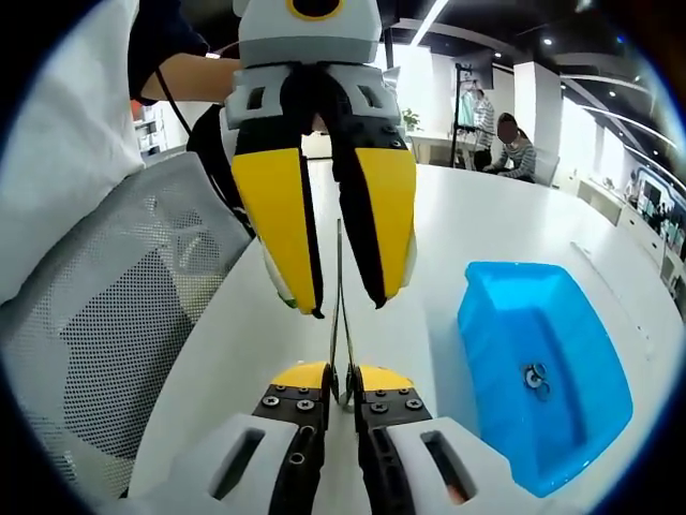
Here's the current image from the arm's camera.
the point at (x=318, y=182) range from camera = 0.501 m
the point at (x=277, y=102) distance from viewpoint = 0.072 m
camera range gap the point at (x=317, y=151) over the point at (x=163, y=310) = 3.850 m
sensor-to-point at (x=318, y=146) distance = 3.951 m
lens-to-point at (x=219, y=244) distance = 0.260 m
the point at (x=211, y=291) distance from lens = 0.232 m
